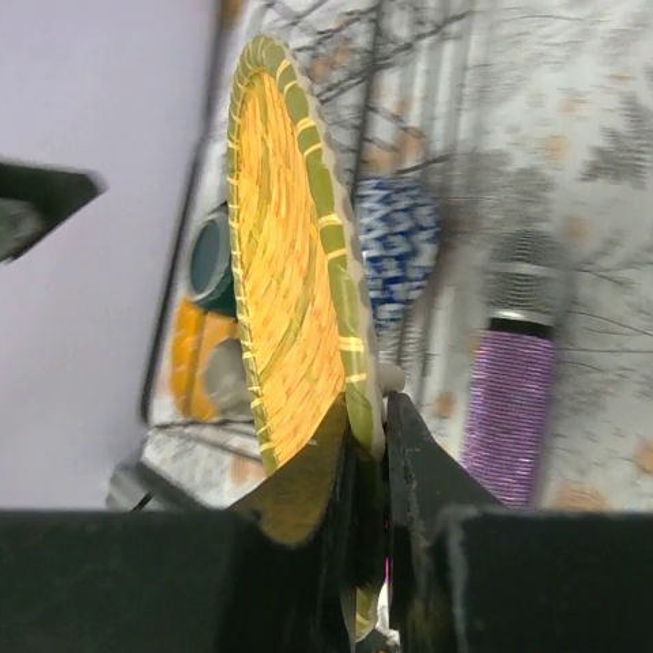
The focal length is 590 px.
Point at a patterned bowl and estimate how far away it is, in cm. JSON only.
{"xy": [393, 200], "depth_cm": 37.9}
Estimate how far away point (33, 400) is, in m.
0.770
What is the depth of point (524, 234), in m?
0.312
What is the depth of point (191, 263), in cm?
46.2
